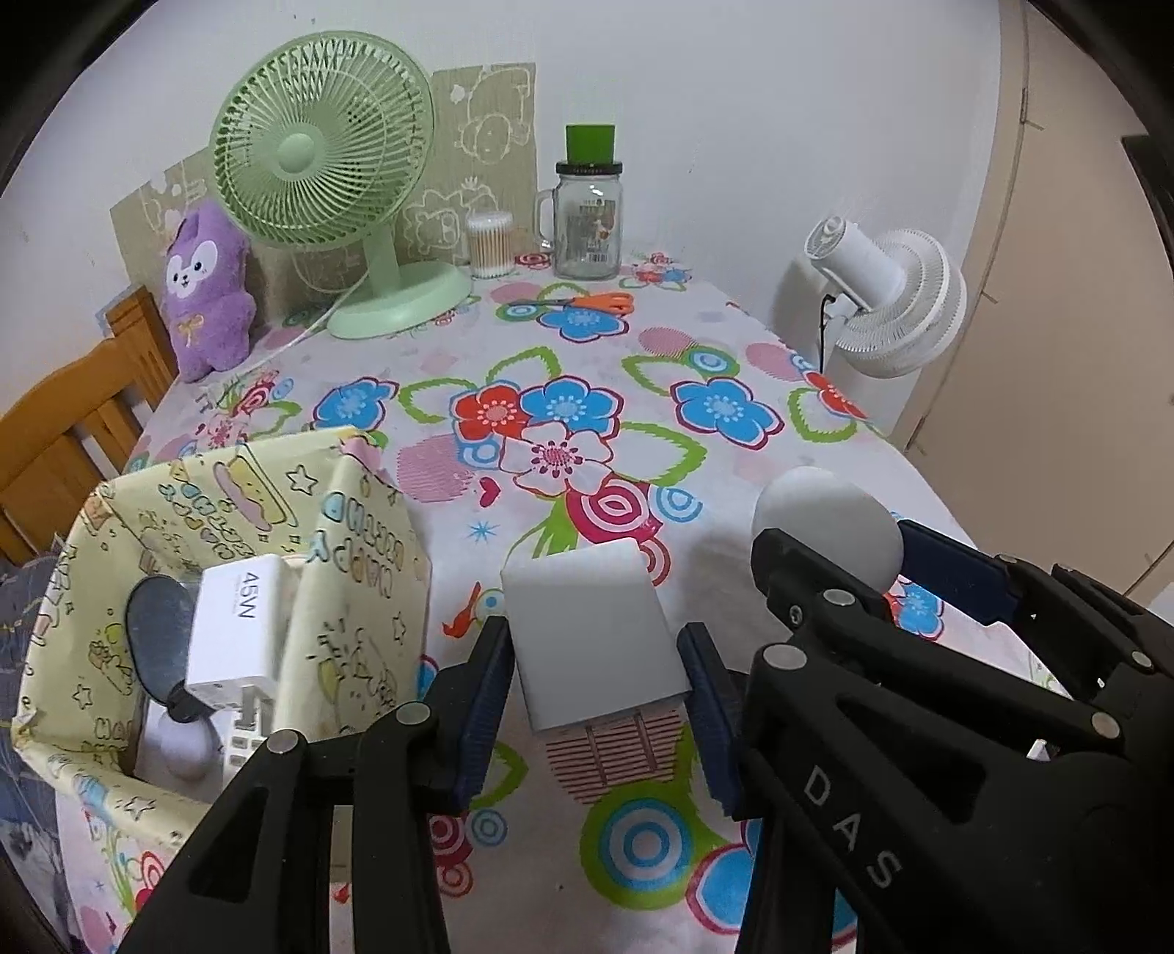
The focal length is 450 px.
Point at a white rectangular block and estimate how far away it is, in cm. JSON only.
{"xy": [593, 641], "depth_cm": 10.4}
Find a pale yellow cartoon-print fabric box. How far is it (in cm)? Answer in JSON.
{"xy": [299, 492], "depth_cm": 15.9}
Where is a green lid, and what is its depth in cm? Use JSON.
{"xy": [588, 140], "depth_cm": 34.6}
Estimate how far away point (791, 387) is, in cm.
33.6
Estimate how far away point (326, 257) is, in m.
0.442
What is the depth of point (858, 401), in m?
1.045
